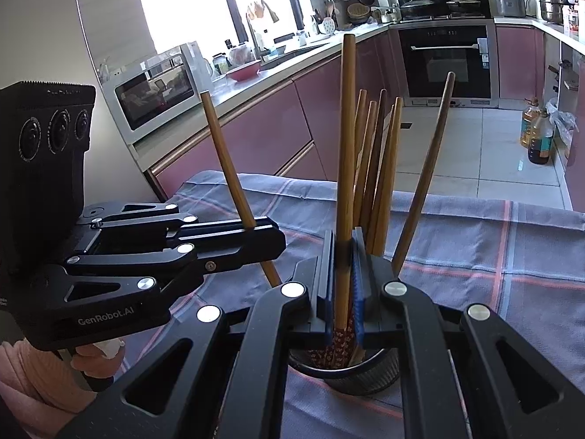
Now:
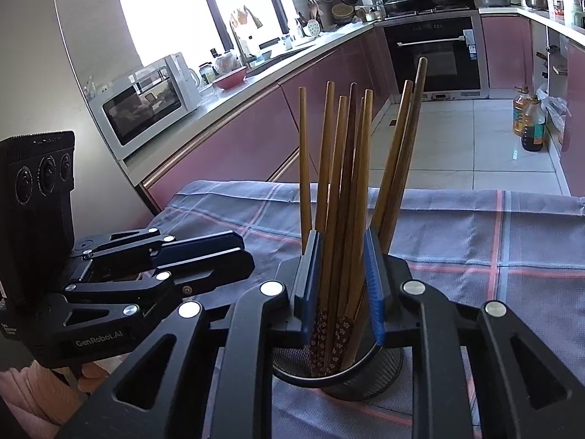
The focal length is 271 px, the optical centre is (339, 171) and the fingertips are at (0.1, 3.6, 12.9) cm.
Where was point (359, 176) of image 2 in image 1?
[386, 177]
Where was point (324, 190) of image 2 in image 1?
[348, 189]
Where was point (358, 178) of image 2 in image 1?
[385, 178]
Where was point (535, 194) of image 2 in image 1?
[540, 206]
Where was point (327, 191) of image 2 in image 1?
[351, 190]
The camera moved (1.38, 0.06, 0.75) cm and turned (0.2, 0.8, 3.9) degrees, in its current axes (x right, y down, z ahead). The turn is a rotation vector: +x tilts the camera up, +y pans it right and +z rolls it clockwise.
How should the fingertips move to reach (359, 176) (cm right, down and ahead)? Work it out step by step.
Same point in image 1: (386, 177)
Lens distortion: small
Without the rotation = (386, 177) rotated by (-0.2, -0.8, -3.9) degrees = (382, 175)
Disparity in x = 382 - 359 = 23 px
Pixels from centre = 382 - 339 = 43 px
Depth = (focal length * move right - pixels from centre * move ahead) / disparity = (271 * 1.38 - 43 * 0.75) / 23 = (373.98 - 32.25) / 23 = 341.73 / 23 = 14.9 cm
Right of the camera = (x - centre x) * depth / focal length = (359 - 339) * 14.9 / 271 = 1.1 cm
Down from the camera = (y - centre y) * depth / focal length = (176 - 171) * 14.9 / 271 = 0.3 cm
Offset = (right, down, depth) - fingertips = (1.1, 0.3, 14.9) - (0.1, 3.6, 12.9) = (1.0, -3.3, 2.0) cm
Between the fingers? no
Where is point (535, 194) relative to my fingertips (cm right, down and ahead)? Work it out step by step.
Same point in image 1: (540, 206)
Lens distortion: too large to triangulate
Depth by eye ~ 24.4 cm
Right of the camera ~ 21.8 cm
Down from the camera ~ 2.5 cm
Offset = (right, down, depth) - fingertips = (21.8, 2.5, 24.4) - (0.1, 3.6, 12.9) = (21.7, -1.1, 11.5) cm
Between the fingers? no
